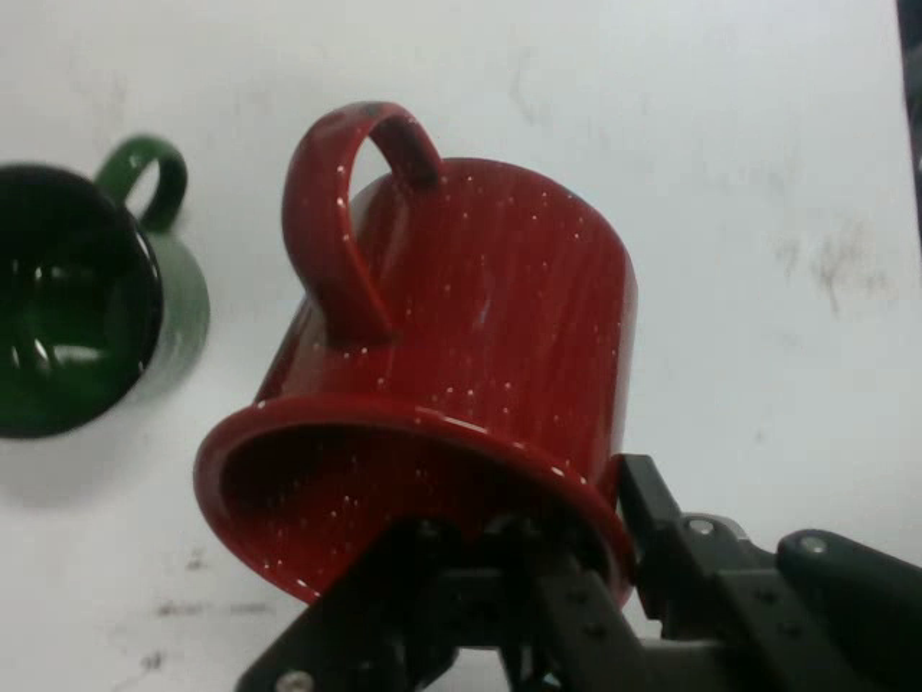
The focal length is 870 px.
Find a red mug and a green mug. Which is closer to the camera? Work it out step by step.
Red mug: pixel (447, 382), depth ≈ 13.6 cm
Green mug: pixel (104, 296), depth ≈ 36.4 cm
Depths: 13.6 < 36.4
Answer: red mug
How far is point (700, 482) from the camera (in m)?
0.370
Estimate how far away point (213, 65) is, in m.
0.369
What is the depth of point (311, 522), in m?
0.196
